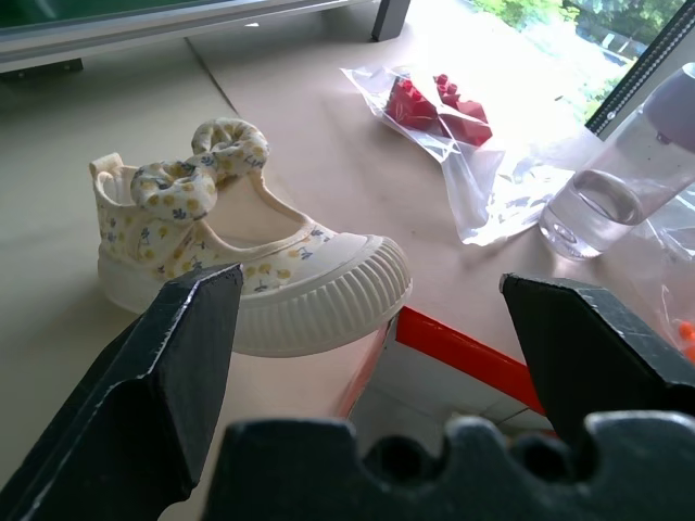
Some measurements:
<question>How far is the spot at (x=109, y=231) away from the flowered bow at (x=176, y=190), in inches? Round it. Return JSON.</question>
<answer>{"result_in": 2}</answer>
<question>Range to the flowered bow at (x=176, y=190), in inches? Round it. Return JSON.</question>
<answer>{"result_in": 7}</answer>
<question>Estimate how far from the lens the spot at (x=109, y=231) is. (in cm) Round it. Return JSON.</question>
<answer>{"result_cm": 19}</answer>
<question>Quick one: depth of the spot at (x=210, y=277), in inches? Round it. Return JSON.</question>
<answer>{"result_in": 3}</answer>
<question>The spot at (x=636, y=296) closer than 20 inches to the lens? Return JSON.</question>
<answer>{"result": true}</answer>
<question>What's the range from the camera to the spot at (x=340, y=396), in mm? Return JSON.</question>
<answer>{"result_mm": 239}</answer>
